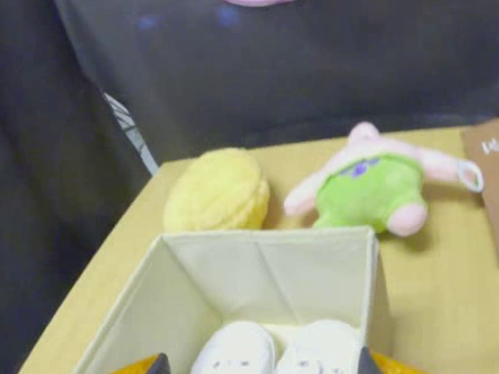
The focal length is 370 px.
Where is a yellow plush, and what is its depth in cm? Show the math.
Location: (221, 187)
Endpoints: (170, 191), (268, 187)
Span in pixels = √((268 − 170)² + (191 − 187)²) = 98 px
Physical span ≈ 14.0 cm
Depth = focal length × physical span / span in pixels = 370 × 14.0 / 98 = 52.9 cm
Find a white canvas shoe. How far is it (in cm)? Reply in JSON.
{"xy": [231, 372], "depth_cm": 29.9}
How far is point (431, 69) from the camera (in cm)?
63.8
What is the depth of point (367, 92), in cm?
70.9
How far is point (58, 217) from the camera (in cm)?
67.4
